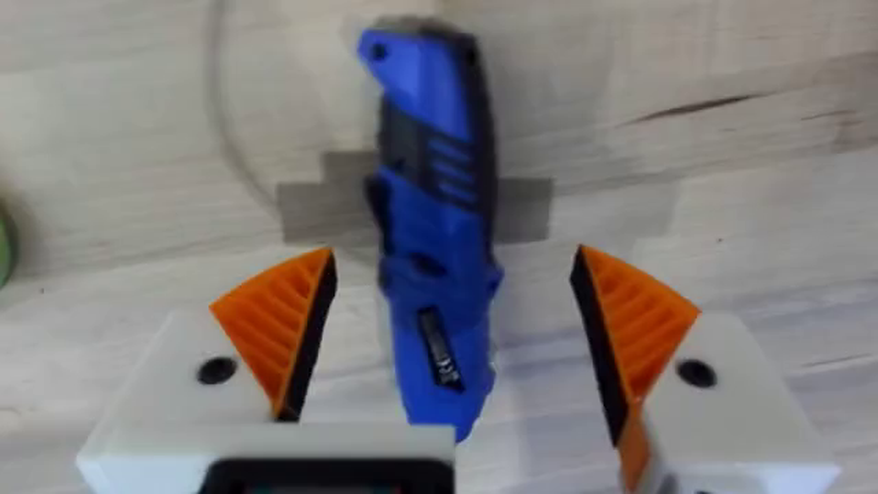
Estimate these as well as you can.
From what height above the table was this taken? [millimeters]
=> 217 millimeters
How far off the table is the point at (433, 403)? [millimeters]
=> 43 millimeters
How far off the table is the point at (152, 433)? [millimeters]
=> 139 millimeters
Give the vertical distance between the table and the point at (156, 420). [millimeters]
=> 136 millimeters
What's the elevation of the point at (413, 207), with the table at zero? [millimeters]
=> 36 millimeters
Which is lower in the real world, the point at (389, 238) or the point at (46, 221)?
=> The point at (46, 221)
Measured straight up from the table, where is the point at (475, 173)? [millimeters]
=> 35 millimeters
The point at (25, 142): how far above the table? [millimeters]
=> 0 millimeters
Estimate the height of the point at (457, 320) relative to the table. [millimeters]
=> 41 millimeters
